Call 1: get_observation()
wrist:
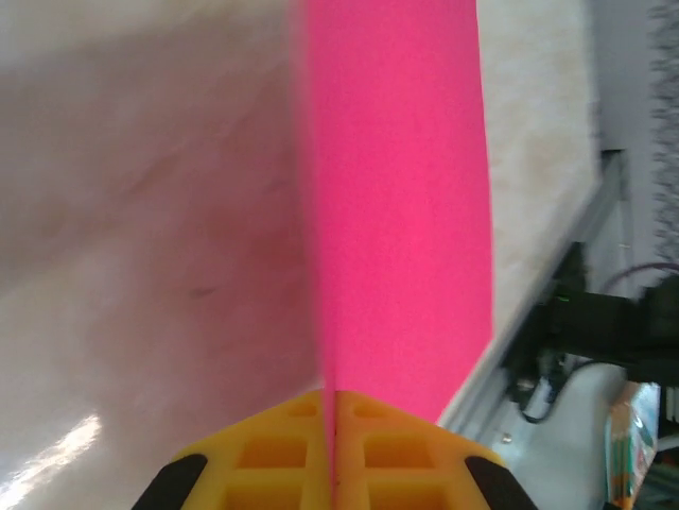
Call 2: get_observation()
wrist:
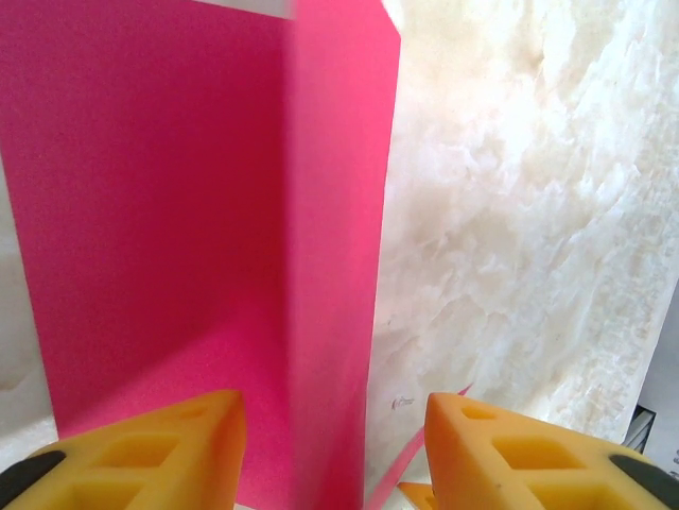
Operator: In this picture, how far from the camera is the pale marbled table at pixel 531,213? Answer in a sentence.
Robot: The distance between the lens and the pale marbled table at pixel 531,213 is 203 mm.
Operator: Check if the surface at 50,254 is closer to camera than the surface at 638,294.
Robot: Yes.
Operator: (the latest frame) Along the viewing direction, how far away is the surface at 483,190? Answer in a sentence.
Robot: The camera depth at the surface at 483,190 is 172 mm.
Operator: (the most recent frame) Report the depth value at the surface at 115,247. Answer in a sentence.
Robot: Seen from the camera, the surface at 115,247 lies at a depth of 88 mm.
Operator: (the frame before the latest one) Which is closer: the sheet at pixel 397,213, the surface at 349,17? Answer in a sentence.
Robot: Of the two, the sheet at pixel 397,213 and the surface at 349,17, the one nearest the camera is the surface at 349,17.
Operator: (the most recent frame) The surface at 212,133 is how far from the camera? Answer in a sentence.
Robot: From the lens, the surface at 212,133 is about 91 mm away.
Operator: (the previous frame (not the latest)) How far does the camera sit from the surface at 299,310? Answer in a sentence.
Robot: The range from the camera to the surface at 299,310 is 197 mm.
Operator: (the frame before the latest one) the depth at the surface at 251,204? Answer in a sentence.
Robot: The camera sees the surface at 251,204 at a depth of 174 mm.
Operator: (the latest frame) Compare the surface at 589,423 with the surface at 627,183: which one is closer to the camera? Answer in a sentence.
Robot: Depth-wise, of the surface at 589,423 and the surface at 627,183, the nearer is the surface at 627,183.
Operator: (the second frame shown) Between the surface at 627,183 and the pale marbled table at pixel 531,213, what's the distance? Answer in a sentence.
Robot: In the real scene, the surface at 627,183 and the pale marbled table at pixel 531,213 are separated by 123 mm, point to point.
